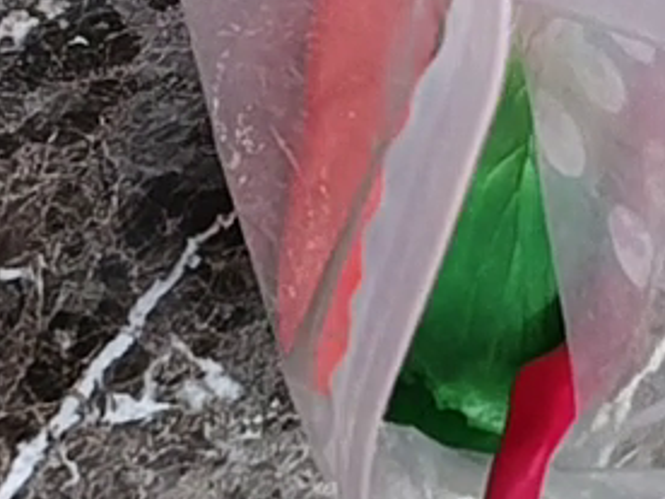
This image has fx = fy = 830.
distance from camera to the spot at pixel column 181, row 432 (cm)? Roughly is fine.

25 cm.

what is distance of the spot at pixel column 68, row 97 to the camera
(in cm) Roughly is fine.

26 cm.

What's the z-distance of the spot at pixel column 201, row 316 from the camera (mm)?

261 mm.

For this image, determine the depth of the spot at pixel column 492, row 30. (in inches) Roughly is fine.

3 in.

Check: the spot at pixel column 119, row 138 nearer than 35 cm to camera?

Yes.

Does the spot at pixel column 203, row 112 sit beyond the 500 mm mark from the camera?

No.

